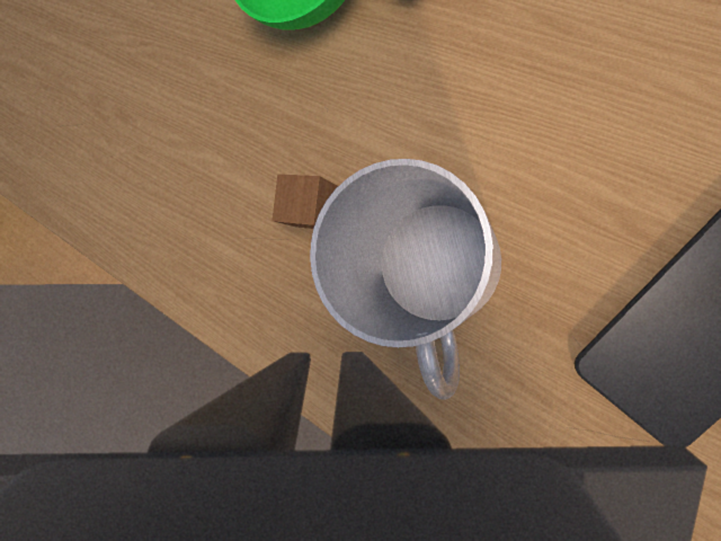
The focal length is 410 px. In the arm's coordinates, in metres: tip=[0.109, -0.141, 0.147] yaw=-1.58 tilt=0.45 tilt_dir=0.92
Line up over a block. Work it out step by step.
Block: pixel (300, 200)
Where the gripper would land: (435, 314)
Error right in the picture ≈ -0.094 m
Error up in the picture ≈ 0.086 m
Picture right, in the arm's axes = (cos(yaw), sin(yaw)) = (cos(-1.58), sin(-1.58)) = (-0.009, -1.000)
Picture up, in the arm's axes = (-sin(yaw), cos(yaw)) = (1.000, -0.009)
Move = error right × picture right + error up × picture up = -0.094 × (-0.009, -1.000) + 0.086 × (1.000, -0.009) = (0.087, 0.093) m
Goal = tip + move = (0.109, -0.141) + (0.087, 0.093) = (0.196, -0.048) m
Distance to move = √(0.087² + 0.093²) = 0.127 m
Lined up before moving (within 0.02 m)? 0.127 ≥ 0.02, so no
